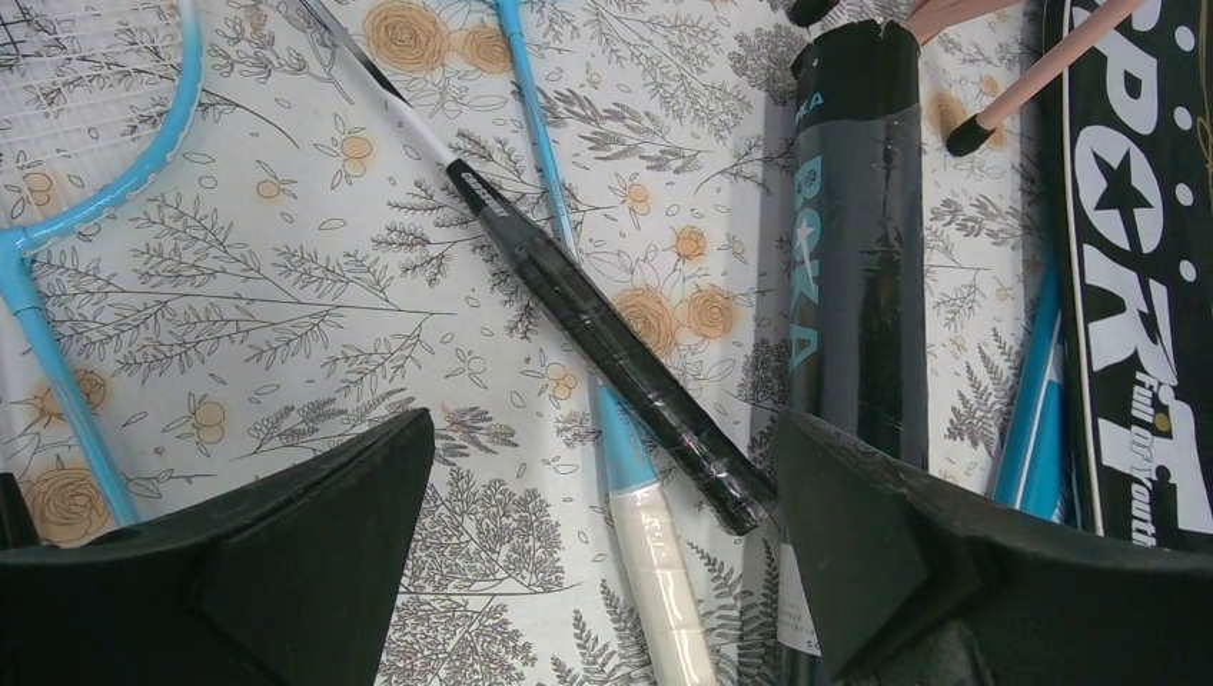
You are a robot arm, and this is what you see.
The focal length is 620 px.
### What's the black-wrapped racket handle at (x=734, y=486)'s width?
0.023 metres

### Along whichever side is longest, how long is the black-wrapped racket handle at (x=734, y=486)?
0.205 metres

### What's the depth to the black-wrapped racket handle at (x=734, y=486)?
0.267 metres

